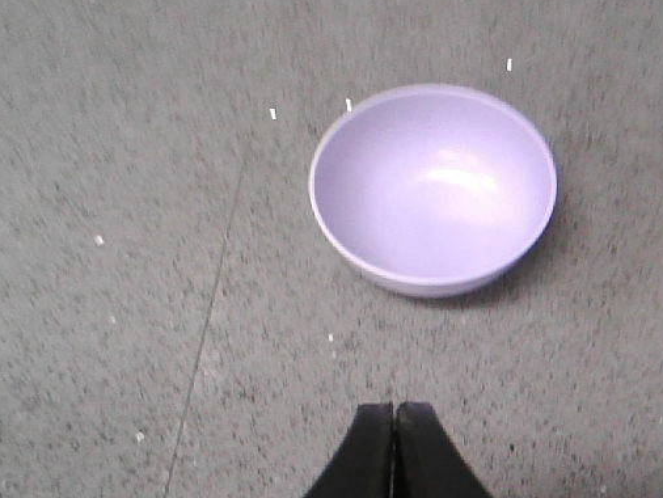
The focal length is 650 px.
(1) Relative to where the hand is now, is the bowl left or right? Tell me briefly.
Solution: Confirmed: right.
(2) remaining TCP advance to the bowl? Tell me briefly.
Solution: Roughly 300 millimetres.
